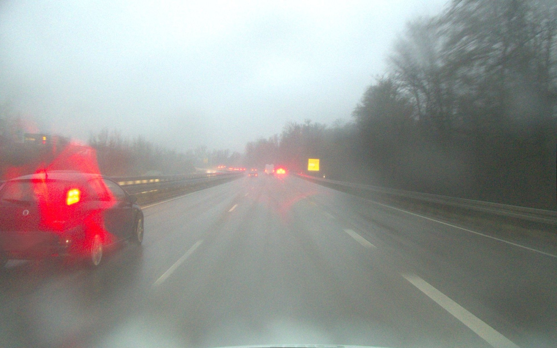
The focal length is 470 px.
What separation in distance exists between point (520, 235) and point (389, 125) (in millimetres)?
25977

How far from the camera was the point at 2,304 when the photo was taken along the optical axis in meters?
5.24

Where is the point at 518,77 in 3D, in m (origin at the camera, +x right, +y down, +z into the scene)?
(9.68, -3.66, 19.27)

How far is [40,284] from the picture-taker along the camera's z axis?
549 cm

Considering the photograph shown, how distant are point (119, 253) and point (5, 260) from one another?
3.14 metres

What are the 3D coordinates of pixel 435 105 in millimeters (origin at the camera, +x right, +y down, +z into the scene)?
(8328, -3432, 25632)

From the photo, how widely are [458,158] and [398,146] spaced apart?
11363mm

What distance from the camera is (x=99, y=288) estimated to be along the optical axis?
6.17 m

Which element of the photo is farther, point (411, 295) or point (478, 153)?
point (478, 153)

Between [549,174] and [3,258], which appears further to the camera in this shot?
[549,174]

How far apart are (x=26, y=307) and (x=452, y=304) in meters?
4.97

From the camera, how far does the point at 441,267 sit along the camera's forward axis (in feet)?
25.7

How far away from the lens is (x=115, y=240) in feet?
26.5

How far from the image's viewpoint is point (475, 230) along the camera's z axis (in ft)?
43.7

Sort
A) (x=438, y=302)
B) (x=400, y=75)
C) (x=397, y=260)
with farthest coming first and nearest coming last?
(x=400, y=75) > (x=397, y=260) > (x=438, y=302)

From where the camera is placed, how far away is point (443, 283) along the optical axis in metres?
6.84

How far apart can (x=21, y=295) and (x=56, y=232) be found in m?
0.76

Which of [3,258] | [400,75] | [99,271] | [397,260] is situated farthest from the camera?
[400,75]

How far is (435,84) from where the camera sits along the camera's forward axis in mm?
23966

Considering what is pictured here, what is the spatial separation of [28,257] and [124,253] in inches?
120

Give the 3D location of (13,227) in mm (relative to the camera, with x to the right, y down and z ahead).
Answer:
(-3066, 609, 5322)

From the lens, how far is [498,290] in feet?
21.0

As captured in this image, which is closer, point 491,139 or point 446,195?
point 491,139
